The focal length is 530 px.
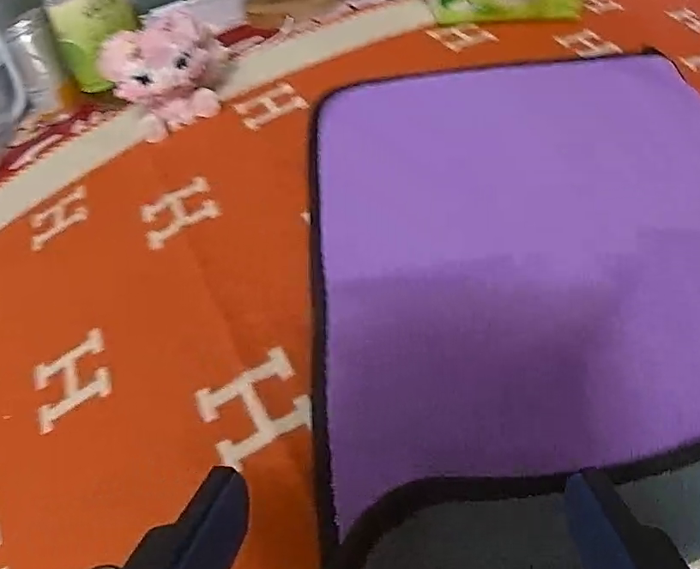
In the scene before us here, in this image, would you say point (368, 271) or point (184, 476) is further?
point (368, 271)

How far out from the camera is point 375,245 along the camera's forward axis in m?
0.262

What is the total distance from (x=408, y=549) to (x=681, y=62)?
0.437m

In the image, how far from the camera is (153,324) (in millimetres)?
259

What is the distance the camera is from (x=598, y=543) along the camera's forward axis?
0.083 meters

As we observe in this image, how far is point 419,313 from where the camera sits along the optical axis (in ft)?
0.763

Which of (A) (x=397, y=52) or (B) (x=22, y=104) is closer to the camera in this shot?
(A) (x=397, y=52)

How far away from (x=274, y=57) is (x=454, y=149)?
21.3 cm

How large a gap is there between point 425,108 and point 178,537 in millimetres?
305

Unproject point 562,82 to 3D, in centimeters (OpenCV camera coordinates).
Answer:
(14.6, -14.7, 33.5)

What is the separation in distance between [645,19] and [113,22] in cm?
48.3

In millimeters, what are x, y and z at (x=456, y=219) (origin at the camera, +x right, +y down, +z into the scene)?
(54, -34, 265)

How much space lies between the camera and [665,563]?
6.6 centimetres

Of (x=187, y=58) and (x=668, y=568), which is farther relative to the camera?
(x=187, y=58)

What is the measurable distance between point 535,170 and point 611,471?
0.571 ft

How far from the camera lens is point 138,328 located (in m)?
0.259

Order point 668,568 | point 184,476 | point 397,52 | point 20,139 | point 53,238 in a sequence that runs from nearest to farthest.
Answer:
point 668,568 → point 184,476 → point 53,238 → point 397,52 → point 20,139

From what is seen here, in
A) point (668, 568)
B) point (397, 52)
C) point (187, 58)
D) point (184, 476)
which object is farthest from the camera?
point (397, 52)

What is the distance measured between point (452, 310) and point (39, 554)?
22.3 centimetres

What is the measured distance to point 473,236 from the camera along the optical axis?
10.08 inches

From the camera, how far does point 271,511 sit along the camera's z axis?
0.625 feet

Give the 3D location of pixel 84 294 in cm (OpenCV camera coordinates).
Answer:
(-15.6, 0.3, 28.3)

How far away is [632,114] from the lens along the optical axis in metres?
0.305
